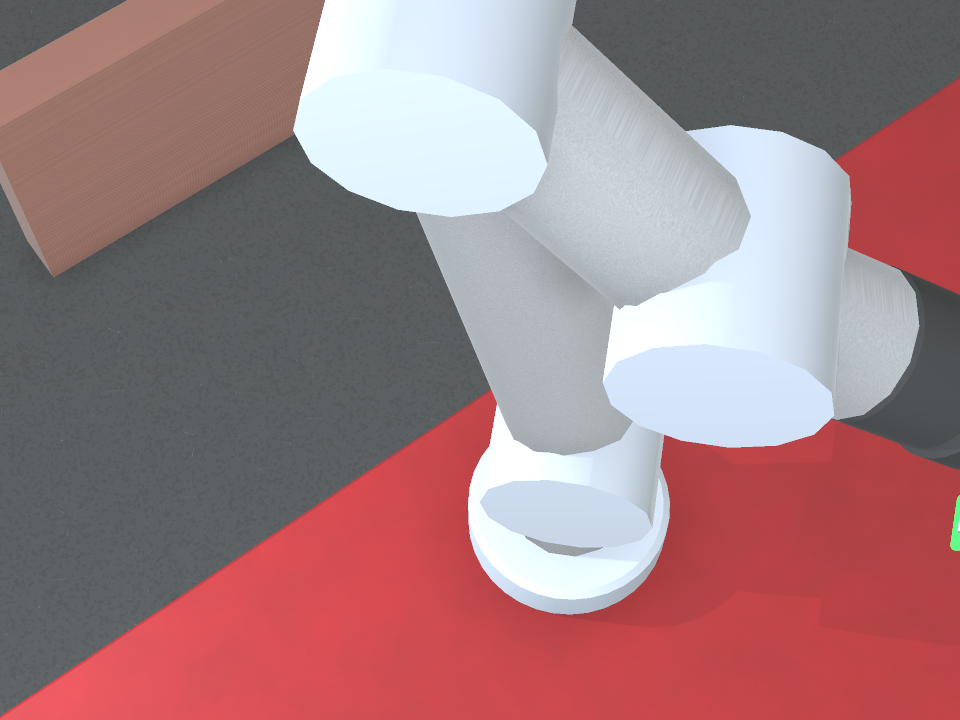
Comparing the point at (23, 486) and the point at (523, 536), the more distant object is the point at (23, 486).
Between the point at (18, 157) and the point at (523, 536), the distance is 4 feet.
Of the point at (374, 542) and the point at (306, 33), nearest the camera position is the point at (374, 542).
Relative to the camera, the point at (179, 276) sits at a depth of 7 feet.
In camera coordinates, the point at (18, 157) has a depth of 6 feet.
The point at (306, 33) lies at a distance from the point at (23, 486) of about 2 feet.
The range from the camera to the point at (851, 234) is 4 feet.
